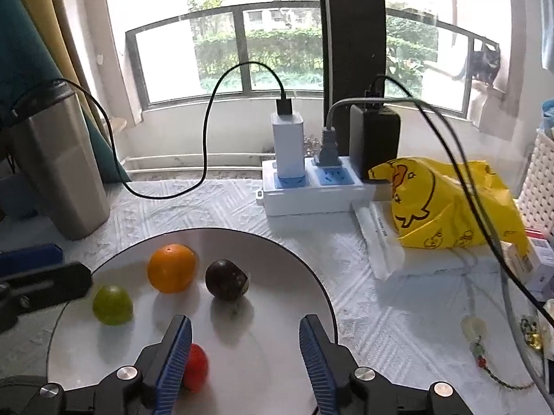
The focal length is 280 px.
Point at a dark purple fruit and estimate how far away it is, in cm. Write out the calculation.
Location: (225, 279)
Endpoints: (209, 266), (242, 297)
Size in the image = √((242 − 209)² + (297 − 266)²) = 45 px
True size ≈ 2.9 cm
Depth = focal length × true size / size in the image = 280 × 2.9 / 45 = 18.0 cm
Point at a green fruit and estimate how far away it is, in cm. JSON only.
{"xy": [113, 305], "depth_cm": 16.7}
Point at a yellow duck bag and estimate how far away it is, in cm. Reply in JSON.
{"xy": [450, 207], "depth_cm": 14.7}
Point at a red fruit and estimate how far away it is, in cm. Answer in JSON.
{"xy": [198, 368], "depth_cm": 13.7}
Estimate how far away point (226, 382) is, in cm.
14.2
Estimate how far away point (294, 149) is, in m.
0.238
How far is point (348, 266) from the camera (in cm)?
20.1
